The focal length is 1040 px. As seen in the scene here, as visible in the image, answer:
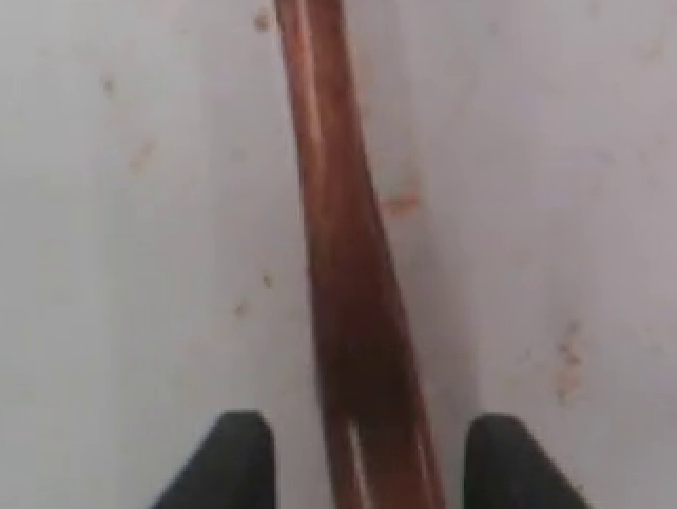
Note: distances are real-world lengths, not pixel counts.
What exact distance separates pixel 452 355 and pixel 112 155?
0.06 metres

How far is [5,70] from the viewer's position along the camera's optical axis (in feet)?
0.45

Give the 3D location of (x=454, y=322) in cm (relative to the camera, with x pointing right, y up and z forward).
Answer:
(1.7, -1.0, 14.9)

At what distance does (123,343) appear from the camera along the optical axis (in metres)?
0.15

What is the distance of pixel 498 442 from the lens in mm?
108

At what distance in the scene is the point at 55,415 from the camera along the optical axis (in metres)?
0.15

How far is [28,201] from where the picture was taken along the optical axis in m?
0.14

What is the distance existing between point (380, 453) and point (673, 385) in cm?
4.9

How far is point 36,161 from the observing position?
0.14m

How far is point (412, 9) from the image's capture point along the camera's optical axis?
0.458ft

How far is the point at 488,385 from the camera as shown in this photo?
152 mm

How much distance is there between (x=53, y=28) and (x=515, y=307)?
0.241ft

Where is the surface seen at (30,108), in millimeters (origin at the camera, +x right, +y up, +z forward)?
(-41, 19, 140)

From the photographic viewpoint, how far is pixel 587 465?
6.15 inches

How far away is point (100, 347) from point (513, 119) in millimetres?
67

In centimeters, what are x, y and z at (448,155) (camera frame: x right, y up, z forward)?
(1.5, 1.4, 14.4)

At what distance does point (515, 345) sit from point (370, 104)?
41mm
